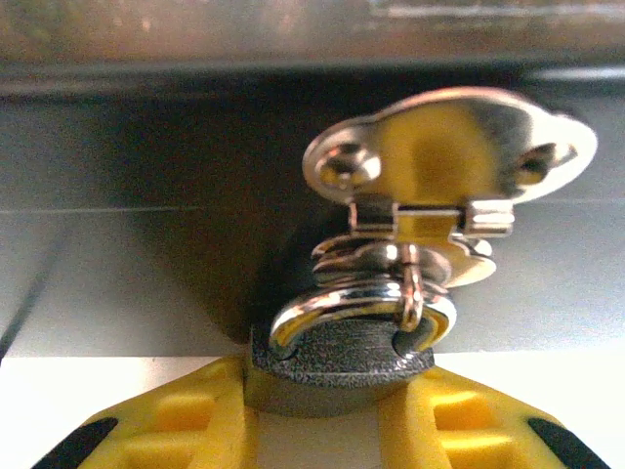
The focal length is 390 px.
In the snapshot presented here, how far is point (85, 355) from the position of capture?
0.323 feet

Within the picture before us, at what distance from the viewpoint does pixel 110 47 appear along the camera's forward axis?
3.6 cm

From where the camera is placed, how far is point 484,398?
0.226ft

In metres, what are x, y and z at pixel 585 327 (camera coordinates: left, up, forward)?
(-0.059, -0.020, 0.082)

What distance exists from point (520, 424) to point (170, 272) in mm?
62

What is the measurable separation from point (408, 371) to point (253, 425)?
28 mm

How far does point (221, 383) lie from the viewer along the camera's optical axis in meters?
0.08

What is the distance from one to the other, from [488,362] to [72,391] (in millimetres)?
105

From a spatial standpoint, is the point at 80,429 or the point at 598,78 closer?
the point at 598,78

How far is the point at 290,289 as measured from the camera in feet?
0.22

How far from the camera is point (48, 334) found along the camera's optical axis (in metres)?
0.09

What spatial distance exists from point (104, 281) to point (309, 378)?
0.04 m

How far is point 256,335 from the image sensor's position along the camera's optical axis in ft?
0.23

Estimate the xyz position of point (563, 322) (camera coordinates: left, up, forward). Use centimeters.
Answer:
(-5.3, -1.8, 8.0)

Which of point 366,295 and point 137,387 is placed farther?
point 137,387

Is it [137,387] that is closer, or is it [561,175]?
[561,175]

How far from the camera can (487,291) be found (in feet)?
0.23
